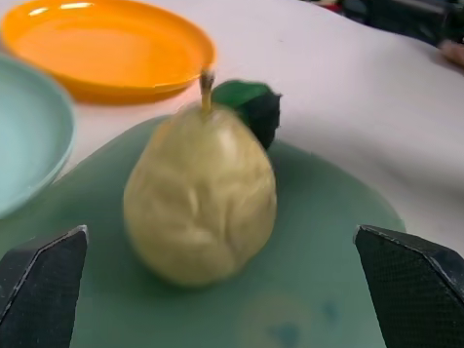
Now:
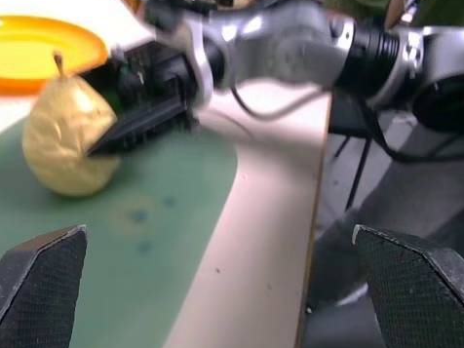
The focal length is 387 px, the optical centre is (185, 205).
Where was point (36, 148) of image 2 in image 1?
[151, 223]
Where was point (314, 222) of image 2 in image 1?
out of view
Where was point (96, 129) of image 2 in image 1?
[253, 201]
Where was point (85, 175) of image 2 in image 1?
[216, 265]
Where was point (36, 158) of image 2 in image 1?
[149, 237]
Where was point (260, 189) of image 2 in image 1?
hidden
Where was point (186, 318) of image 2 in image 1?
out of view
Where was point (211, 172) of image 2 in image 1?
hidden
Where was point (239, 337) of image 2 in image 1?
out of view
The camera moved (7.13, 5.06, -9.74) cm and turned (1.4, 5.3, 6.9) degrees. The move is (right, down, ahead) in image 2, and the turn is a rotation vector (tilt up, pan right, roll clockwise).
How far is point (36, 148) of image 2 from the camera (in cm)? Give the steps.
Match in image 1: (151, 223)
Lens distortion: small
Corrected for the turn = (151, 223) rotated by (-1.4, -5.3, -6.9) degrees = (118, 239)
Parallax in y = 239 - 148 = 91 px
Pixels from centre = 239 - 205 = 34 px
Depth = (focal length * move down - pixels from centre * move ahead) / parallax = (387 * 5.06 - 34 * (-9.74)) / 91 = (1958.22 - (-331.16)) / 91 = 2289.38 / 91 = 25.2 cm
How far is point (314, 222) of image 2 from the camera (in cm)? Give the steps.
Match in image 1: out of view, so can't triangulate
Estimated depth ≈ 32.0 cm
